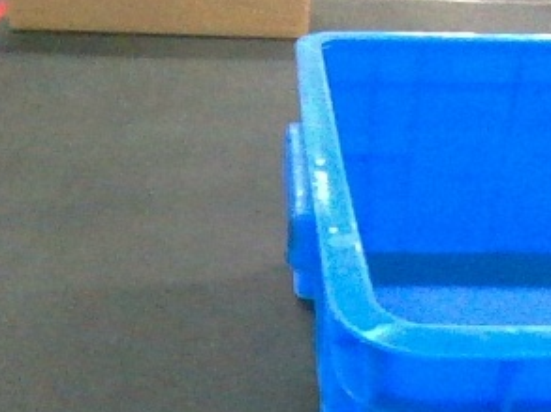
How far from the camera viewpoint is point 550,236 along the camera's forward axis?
0.56 m

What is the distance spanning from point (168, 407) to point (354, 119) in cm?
22.6

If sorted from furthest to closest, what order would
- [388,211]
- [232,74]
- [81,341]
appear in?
[232,74] → [388,211] → [81,341]

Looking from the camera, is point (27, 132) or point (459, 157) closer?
point (459, 157)

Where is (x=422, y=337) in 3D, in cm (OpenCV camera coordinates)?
(4.1, 3.7, 21.0)

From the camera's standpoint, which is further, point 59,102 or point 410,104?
point 59,102

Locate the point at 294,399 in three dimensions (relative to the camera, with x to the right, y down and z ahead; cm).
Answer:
(1.1, 11.2, 43.1)

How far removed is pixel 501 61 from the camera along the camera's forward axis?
0.50 metres

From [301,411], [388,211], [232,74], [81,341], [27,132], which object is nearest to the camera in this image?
[301,411]

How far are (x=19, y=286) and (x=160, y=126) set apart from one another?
1.114 ft

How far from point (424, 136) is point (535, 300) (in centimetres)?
13.5

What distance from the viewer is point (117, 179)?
2.354 feet

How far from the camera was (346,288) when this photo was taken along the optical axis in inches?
9.08

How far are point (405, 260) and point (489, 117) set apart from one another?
117 millimetres

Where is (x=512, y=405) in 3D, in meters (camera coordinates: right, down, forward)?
(0.071, 0.060, 0.222)

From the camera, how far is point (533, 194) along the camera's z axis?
54.6 centimetres

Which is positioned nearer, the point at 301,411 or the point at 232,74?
the point at 301,411

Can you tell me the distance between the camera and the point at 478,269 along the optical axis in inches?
21.58

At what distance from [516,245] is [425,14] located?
0.92m

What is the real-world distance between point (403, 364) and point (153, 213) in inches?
18.00

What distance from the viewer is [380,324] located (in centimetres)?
21.4

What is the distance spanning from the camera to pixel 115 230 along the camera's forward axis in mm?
623

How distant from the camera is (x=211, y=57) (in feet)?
3.60
